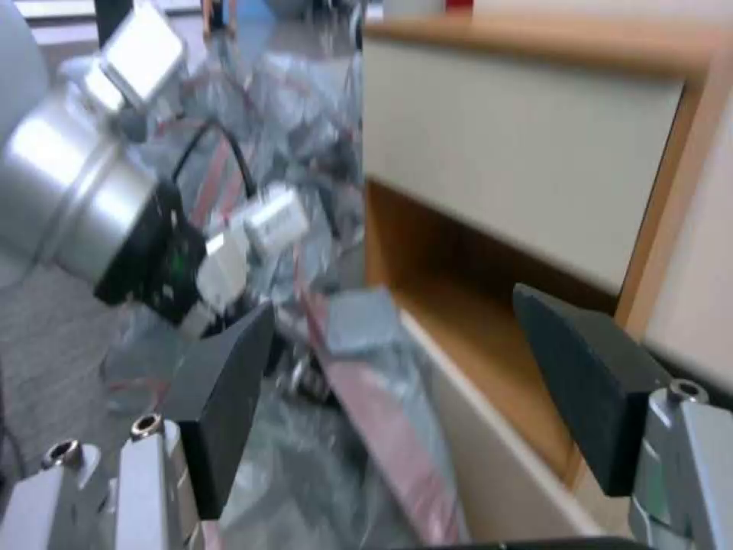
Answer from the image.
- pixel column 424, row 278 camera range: 80 centimetres
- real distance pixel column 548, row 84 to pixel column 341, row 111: 75 centimetres
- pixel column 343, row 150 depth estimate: 109 centimetres
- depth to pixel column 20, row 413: 61 centimetres
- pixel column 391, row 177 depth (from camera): 56 centimetres
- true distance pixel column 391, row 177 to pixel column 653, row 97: 32 centimetres
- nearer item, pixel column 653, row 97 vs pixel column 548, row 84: pixel column 653, row 97
